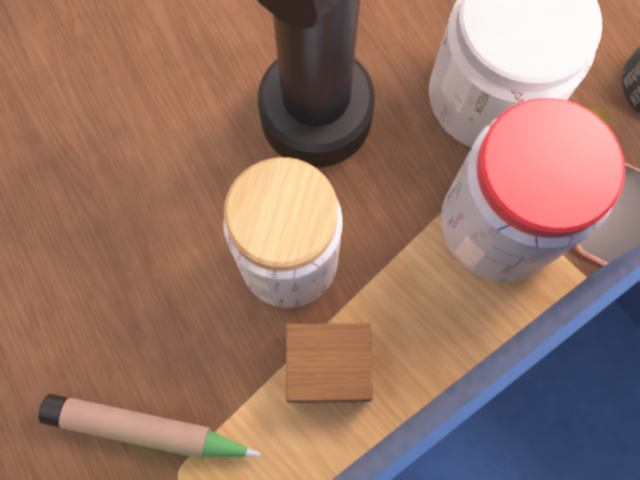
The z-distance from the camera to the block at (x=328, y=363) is 427 mm.
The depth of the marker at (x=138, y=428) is 429 mm.
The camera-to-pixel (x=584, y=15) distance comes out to 410 mm.
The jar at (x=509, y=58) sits 403 mm from the camera.
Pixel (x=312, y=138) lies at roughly 461 mm from the camera.
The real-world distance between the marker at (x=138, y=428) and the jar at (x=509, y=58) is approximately 300 mm.
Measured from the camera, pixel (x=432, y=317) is 465 mm away.
